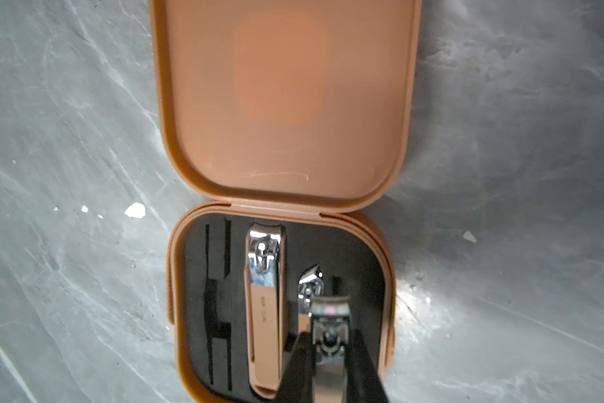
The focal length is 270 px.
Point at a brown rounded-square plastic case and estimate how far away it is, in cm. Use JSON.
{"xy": [286, 35], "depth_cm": 10.4}
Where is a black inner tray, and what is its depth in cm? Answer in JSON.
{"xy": [324, 245], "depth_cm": 12.1}
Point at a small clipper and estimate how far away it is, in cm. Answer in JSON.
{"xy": [265, 241], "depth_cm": 12.1}
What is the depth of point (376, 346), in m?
0.126
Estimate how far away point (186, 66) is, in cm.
11.3
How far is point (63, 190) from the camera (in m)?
0.163
